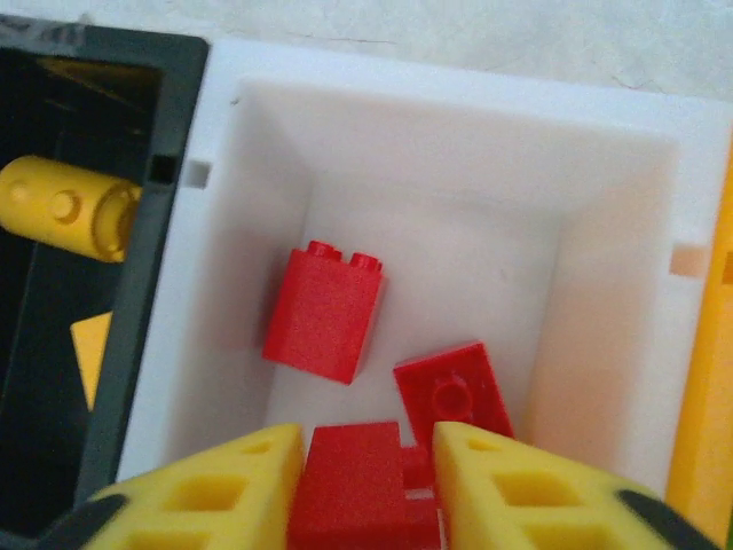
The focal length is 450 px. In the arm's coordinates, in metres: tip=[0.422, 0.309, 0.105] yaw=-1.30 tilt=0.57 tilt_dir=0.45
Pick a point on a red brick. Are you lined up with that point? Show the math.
Red brick: pixel (356, 482)
Where the gripper would land: (368, 446)
Gap right in the picture ≈ -0.001 m
Gap up in the picture ≈ -0.005 m
Picture right, in the arm's axes = (cos(yaw), sin(yaw)) = (cos(-1.30), sin(-1.30)) = (0.267, -0.964)
Picture up, in the arm's axes = (-sin(yaw), cos(yaw)) = (0.964, 0.267)
Move = gap right × picture right + gap up × picture up = -0.001 × (0.267, -0.964) + (-0.005) × (0.964, 0.267) = (-0.005, 0.000) m
Target = tip + move = (0.422, 0.309) + (-0.005, 0.000) = (0.417, 0.309) m
Distance to move = √((-0.005)² + 0.000²) = 0.005 m
Lined up (within 0.02 m)? 0.005 < 0.02, so yes
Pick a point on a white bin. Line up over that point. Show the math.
White bin: pixel (458, 150)
Where the gripper would land: (368, 446)
Gap right in the picture ≈ 0.024 m
Gap up in the picture ≈ 0.074 m
Picture right, in the arm's axes = (cos(yaw), sin(yaw)) = (cos(-1.30), sin(-1.30)) = (0.267, -0.964)
Picture up, in the arm's axes = (-sin(yaw), cos(yaw)) = (0.964, 0.267)
Move = gap right × picture right + gap up × picture up = 0.024 × (0.267, -0.964) + 0.074 × (0.964, 0.267) = (0.078, -0.003) m
Target = tip + move = (0.422, 0.309) + (0.078, -0.003) = (0.500, 0.306) m
Distance to move = √(0.078² + (-0.003)²) = 0.078 m
Lined up already (within 0.02 m)? 0.078 ≥ 0.02, so no
